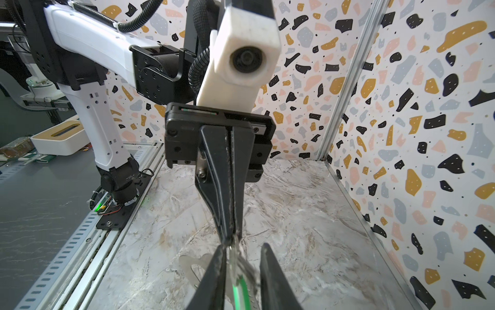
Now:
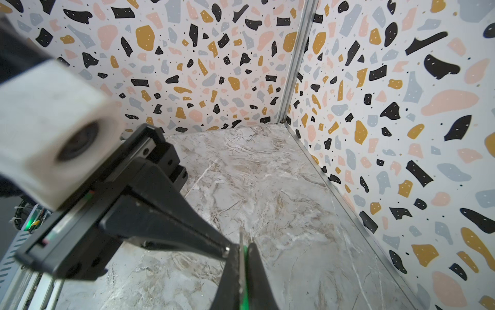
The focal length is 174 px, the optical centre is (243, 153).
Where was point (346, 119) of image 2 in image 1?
[396, 166]
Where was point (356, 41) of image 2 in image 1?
[409, 89]
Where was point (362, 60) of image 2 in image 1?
[416, 108]
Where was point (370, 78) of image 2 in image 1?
[426, 126]
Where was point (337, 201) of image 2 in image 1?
[381, 257]
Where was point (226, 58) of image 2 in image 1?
[274, 95]
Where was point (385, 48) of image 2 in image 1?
[443, 98]
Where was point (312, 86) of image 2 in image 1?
[357, 128]
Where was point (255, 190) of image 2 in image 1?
[286, 222]
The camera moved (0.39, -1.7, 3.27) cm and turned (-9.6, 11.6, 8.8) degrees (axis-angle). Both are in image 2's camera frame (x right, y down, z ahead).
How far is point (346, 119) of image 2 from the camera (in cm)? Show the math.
Same point in image 1: (396, 166)
Lens distortion: small
Corrected for the turn = (396, 166) rotated by (9.6, -11.6, -8.8) degrees = (342, 119)
Parallax in x = 342 − 346 = -4 px, too small to triangulate
Depth by eye ≈ 53.6 cm
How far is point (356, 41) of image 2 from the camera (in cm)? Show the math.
Same point in image 1: (409, 89)
Lens distortion: small, but non-square pixels can throw off triangulation
Depth by eye ≈ 47.6 cm
